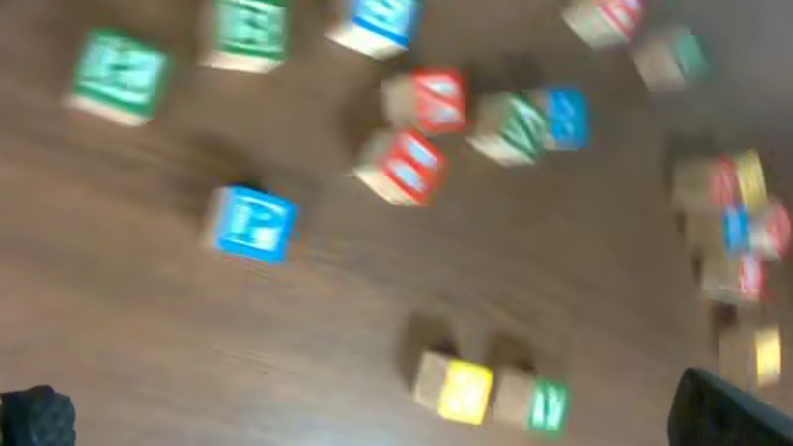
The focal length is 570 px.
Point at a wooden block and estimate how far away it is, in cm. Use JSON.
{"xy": [400, 164], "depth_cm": 30.2}
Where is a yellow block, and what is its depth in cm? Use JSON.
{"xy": [464, 399], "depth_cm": 32.2}
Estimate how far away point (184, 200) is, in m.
0.284
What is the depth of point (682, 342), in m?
0.452
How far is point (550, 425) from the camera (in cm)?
35.5
